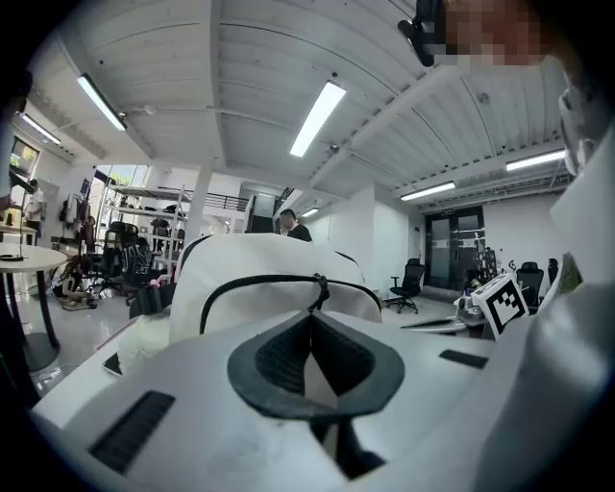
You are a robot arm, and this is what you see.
Input: Work out which of the surface at (264,276) and the surface at (339,164) is closer to the camera.
Output: the surface at (264,276)
Input: Which has the larger distance to the camera, the surface at (382,183) or the surface at (285,127)?
Output: the surface at (382,183)
Input: What is the depth value of the surface at (317,160), in metres?
Output: about 2.68 m
Input: Estimate depth: the surface at (395,159). Report lengths in metres.
Output: about 2.21 m
Input: Tell me the distance from the viewpoint to the surface at (327,234). Report lengths in metres.
Output: about 4.63 m
Input: How far is the surface at (285,127) to the surface at (395,159), in metres?
Output: about 1.97 m
